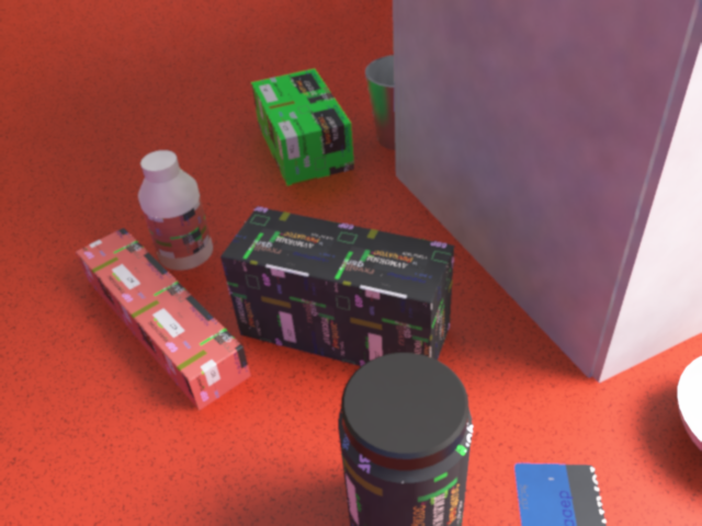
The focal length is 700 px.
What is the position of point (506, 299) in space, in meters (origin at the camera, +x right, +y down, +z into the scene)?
(0.133, 0.031, 0.600)

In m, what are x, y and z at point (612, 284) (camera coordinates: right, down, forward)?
(0.175, 0.014, 0.469)

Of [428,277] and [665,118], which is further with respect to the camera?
[428,277]

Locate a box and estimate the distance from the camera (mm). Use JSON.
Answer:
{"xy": [338, 287], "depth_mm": 501}

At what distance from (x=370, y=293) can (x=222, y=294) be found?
0.184 metres

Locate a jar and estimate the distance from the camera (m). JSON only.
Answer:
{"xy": [405, 443], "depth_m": 0.352}

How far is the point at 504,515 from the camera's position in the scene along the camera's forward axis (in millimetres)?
460

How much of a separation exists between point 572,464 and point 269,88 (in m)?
0.502

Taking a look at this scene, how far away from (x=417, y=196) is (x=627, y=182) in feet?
0.996

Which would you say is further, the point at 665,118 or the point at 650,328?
the point at 650,328

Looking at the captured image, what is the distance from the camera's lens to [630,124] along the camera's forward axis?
40.2 centimetres

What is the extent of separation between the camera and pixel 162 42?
100.3cm

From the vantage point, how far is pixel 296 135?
70.0 cm

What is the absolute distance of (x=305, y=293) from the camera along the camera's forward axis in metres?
0.519

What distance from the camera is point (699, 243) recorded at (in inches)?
18.48

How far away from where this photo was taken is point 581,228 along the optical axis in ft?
1.568

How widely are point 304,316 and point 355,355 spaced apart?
0.052m

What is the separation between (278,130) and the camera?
70.7 centimetres
